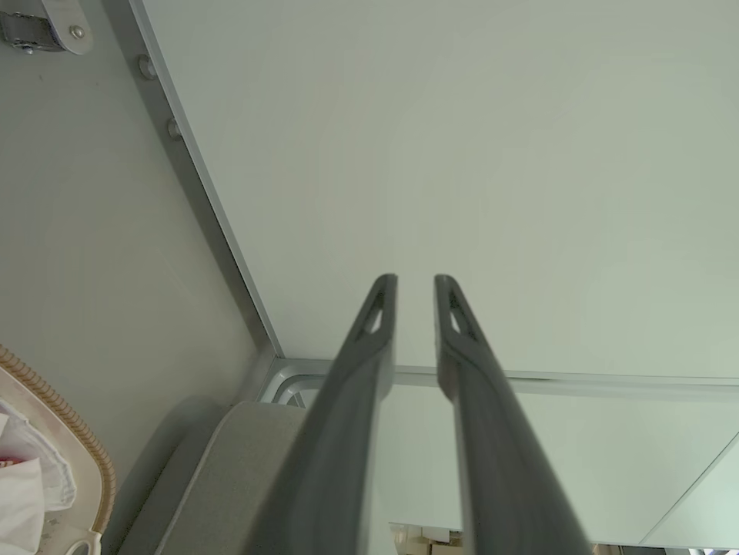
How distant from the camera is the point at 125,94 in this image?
1.899 feet

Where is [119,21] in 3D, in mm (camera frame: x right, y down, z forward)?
(-371, -379, 556)

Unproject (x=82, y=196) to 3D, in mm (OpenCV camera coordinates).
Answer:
(-384, -109, 523)

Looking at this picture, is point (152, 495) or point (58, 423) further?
point (152, 495)

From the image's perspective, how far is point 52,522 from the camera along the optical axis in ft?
1.27

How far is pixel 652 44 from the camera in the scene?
1.281ft

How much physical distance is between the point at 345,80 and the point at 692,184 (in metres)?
0.51

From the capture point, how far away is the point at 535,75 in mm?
445

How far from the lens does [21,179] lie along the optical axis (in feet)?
1.47

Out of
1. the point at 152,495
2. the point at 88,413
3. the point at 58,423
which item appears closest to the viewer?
the point at 58,423

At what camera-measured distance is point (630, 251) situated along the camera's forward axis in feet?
1.84

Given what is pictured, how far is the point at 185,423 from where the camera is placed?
71.9 cm

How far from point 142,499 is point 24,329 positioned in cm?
33.8

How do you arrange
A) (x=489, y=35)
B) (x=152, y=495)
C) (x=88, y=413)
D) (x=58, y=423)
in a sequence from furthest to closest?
1. (x=152, y=495)
2. (x=88, y=413)
3. (x=489, y=35)
4. (x=58, y=423)

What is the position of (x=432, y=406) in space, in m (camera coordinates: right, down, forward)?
(0.159, 0.322, 0.935)

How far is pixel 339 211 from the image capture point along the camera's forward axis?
636mm

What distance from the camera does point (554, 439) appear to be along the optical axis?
0.88 metres

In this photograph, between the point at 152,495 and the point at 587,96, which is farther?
the point at 152,495

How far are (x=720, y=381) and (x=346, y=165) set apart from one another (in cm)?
85.4

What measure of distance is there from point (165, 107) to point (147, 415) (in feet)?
1.69

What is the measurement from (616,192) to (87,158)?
2.450 feet

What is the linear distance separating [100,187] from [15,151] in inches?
4.44

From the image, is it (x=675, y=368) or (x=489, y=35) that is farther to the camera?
(x=675, y=368)
